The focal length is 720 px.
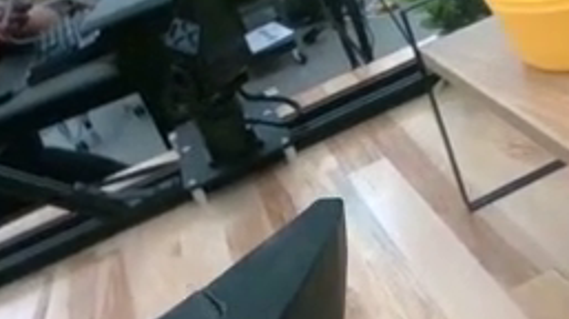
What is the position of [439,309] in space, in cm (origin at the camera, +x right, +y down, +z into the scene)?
(10.9, 10.4, 50.0)

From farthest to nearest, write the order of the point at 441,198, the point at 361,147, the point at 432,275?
the point at 361,147
the point at 441,198
the point at 432,275

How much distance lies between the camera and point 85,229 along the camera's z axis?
81.8 cm

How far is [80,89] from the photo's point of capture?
127.7cm

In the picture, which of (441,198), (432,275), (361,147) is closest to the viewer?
(432,275)

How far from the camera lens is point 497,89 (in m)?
0.415

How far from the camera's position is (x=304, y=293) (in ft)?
0.262

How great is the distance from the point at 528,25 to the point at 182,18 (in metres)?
0.407

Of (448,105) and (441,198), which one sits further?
(448,105)

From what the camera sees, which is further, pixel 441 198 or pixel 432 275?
pixel 441 198

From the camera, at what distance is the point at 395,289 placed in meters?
0.538

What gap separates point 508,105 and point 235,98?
0.447m

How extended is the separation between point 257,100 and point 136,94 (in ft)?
1.617

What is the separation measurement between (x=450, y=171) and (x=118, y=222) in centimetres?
37.1

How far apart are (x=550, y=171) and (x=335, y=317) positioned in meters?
0.535

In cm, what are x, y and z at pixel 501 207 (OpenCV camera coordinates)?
(17.8, 3.9, 57.3)

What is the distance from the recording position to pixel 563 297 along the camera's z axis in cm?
45.8

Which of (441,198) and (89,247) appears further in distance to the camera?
(89,247)

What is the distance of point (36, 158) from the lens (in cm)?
129.3

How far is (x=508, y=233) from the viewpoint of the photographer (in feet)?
1.769

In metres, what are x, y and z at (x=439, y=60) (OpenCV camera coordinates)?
(0.109, -0.069, 0.491)

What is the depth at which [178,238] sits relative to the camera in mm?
750

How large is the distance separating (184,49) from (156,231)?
0.632 feet
